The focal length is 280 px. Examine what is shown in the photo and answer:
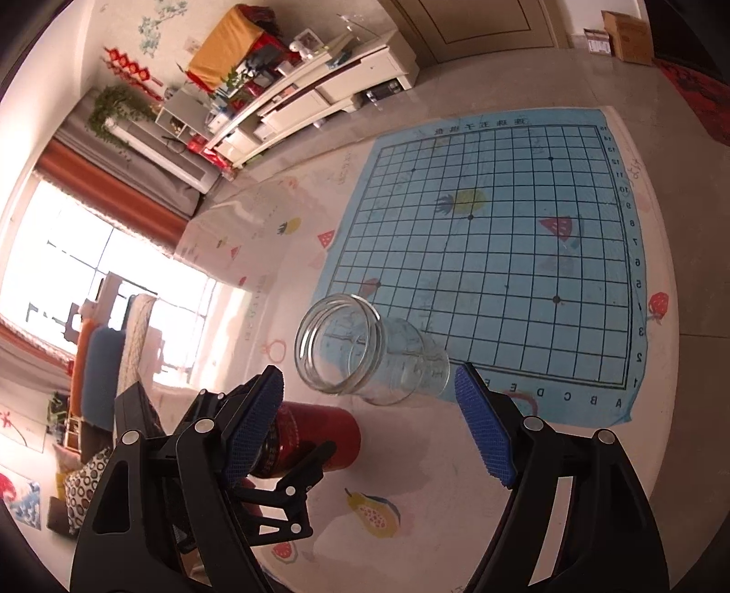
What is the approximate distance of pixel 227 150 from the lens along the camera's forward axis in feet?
6.72

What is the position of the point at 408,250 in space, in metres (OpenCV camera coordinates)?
(0.041, -0.049, 0.287)

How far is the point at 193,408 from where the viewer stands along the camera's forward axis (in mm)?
214

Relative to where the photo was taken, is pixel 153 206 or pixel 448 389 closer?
pixel 448 389

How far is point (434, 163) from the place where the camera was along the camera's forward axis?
1.020 feet

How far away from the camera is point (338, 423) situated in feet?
0.72

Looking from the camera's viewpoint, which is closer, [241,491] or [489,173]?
[241,491]

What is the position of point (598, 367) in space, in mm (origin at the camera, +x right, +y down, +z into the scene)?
(168, 52, 149)

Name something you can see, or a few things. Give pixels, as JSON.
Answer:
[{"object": "glass jar", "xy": [365, 351]}]

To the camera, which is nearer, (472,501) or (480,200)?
(472,501)

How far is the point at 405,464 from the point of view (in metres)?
0.20

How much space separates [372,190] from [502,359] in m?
0.27

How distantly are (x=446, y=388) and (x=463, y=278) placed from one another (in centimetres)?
9.8

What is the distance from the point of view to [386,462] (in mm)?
215

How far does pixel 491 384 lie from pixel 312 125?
81.63 inches

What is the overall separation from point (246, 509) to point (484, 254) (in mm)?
278

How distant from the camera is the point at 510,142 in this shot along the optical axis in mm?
259

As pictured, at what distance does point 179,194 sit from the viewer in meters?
2.54
